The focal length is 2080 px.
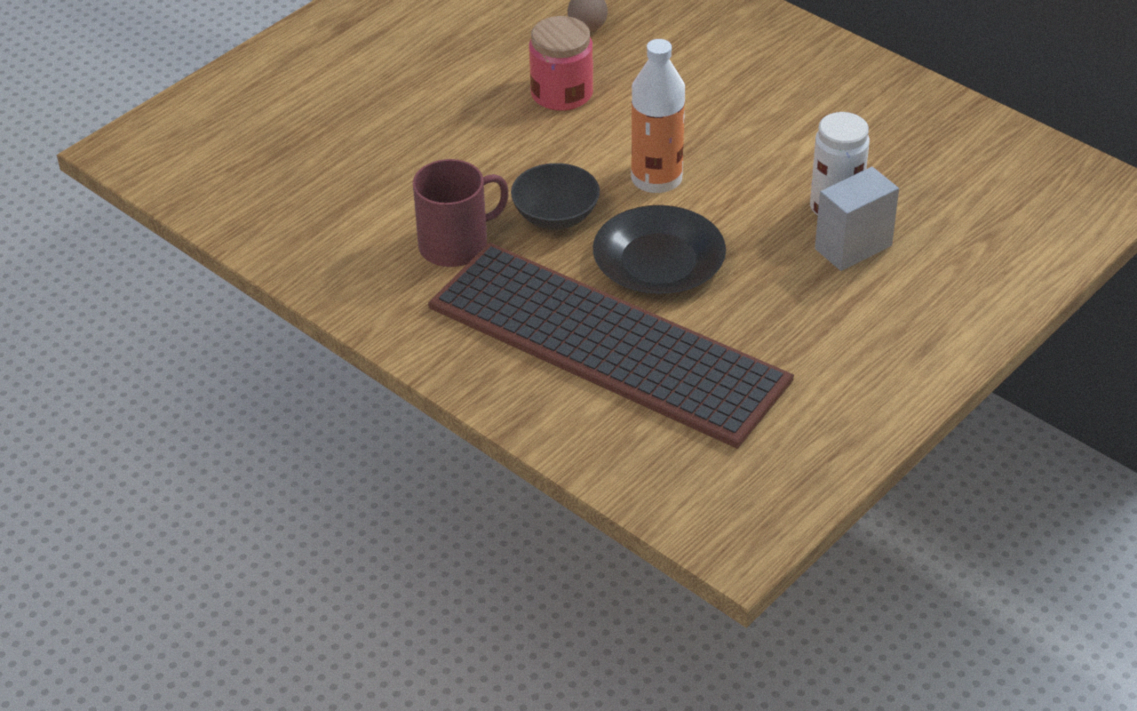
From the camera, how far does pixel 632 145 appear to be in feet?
8.719

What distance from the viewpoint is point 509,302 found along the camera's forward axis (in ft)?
8.235

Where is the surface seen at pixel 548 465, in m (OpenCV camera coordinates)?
(-0.023, 0.124, 2.343)

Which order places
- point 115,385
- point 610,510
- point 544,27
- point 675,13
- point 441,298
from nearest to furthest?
point 610,510
point 441,298
point 544,27
point 675,13
point 115,385

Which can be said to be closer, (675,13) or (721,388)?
(721,388)

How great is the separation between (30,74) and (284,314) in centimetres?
167.7

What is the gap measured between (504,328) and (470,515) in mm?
758

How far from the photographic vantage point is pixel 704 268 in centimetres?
255.5

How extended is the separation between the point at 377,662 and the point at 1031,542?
0.996 metres

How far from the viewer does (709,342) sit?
2455mm

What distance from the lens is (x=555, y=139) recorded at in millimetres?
2759

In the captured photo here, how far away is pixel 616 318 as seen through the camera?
248.7 cm

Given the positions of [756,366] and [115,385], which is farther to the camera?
[115,385]

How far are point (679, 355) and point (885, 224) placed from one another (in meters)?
0.328

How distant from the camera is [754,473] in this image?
2329 millimetres

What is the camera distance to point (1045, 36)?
287.5cm

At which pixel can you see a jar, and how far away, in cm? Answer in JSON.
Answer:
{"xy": [560, 63], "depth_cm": 274.1}

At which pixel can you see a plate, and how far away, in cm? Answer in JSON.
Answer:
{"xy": [659, 249], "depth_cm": 259.4}

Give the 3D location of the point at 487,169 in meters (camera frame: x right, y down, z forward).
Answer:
(-0.106, -0.244, 2.717)
